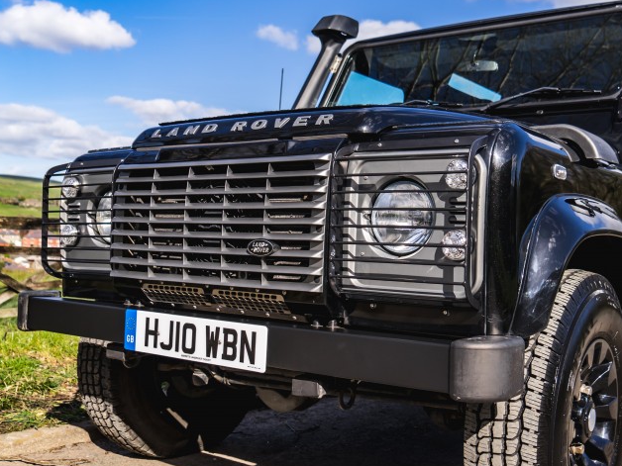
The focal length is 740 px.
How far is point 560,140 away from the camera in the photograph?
276 centimetres

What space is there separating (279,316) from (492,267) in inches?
29.4

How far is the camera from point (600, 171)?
287 centimetres

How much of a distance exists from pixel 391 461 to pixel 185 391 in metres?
1.09

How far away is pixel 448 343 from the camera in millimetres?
2033

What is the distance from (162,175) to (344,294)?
885 millimetres

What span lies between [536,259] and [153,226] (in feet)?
4.52

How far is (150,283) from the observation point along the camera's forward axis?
9.05 ft

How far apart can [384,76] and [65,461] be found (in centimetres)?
264

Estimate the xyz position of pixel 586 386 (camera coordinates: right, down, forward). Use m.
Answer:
(0.98, 0.54, 2.53)

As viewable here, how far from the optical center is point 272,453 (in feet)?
12.4

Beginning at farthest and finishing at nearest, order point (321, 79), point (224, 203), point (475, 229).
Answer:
point (321, 79), point (224, 203), point (475, 229)

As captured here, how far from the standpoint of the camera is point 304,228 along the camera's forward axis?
237cm

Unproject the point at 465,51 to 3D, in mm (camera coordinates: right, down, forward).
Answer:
(842, -989, 3991)

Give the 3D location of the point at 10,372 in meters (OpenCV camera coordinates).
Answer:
(-1.93, 0.90, 4.87)

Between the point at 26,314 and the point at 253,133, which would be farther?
the point at 26,314

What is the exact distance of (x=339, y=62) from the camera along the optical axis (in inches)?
178

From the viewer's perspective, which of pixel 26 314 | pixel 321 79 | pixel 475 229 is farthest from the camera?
pixel 321 79

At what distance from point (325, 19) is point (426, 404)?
277cm

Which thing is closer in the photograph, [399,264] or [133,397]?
[399,264]

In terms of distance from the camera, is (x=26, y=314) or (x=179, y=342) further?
(x=26, y=314)

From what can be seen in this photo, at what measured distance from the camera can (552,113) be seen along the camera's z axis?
138 inches

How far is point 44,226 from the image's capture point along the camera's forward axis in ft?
10.7
